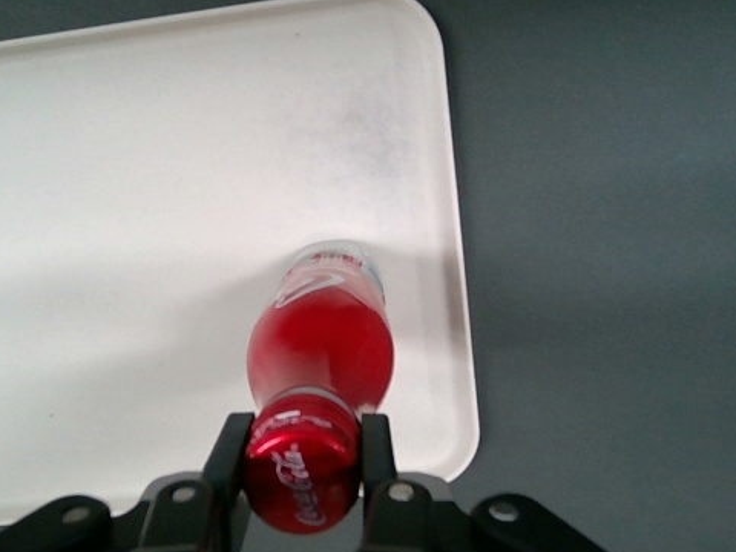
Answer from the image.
* **point column 341, row 273 range from camera:** 24 centimeters
* **depth of the coke bottle at column 318, row 345:** 18 centimeters
* **point column 109, row 350 range from camera:** 33 centimeters
* **point column 34, row 310 camera range:** 32 centimeters
* **depth reading for the tray at column 69, row 259:** 31 centimeters
